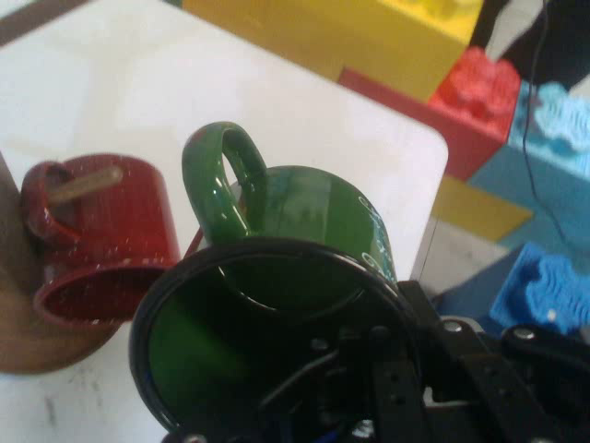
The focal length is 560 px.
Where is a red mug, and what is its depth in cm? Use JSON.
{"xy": [112, 242], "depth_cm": 33.1}
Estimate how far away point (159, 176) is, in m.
0.39
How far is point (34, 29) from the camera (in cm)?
20.5
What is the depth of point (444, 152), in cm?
59.0
